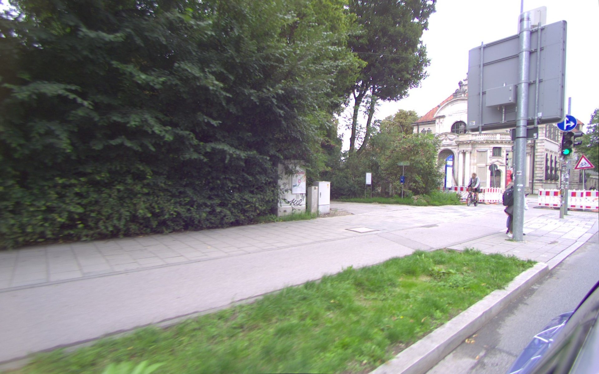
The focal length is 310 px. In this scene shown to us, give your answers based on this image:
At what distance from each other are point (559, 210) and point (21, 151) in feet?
64.4

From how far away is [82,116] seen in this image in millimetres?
5750

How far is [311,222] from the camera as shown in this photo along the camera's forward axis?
9249 mm

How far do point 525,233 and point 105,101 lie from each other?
1005 cm

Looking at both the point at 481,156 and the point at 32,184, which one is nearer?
the point at 32,184

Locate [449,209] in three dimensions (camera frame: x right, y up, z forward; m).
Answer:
(6.96, -1.13, 14.05)

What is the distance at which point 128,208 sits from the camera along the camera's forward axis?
6.34 meters

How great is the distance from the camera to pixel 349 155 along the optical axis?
837 inches

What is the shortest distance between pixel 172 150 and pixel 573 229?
11753mm

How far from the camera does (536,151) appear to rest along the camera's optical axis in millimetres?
45398

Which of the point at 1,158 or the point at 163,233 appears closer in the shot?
the point at 1,158

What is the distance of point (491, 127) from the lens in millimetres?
8868

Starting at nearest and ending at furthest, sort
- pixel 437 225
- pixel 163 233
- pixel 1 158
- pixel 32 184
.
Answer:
1. pixel 1 158
2. pixel 32 184
3. pixel 163 233
4. pixel 437 225

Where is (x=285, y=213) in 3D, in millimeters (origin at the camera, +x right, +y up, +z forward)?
(-318, -959, 10163)

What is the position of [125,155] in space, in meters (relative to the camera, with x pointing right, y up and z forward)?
(-3.55, 0.57, 6.46)

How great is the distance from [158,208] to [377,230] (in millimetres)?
5474

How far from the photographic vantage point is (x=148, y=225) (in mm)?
6922

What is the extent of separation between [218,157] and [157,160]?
1405 mm

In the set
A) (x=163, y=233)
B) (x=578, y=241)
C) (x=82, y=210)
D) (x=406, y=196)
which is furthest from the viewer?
(x=406, y=196)

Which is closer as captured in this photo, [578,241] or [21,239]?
[21,239]

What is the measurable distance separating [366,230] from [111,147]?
6.31 metres

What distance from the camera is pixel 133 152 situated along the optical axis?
680 cm

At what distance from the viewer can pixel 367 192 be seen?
19299mm
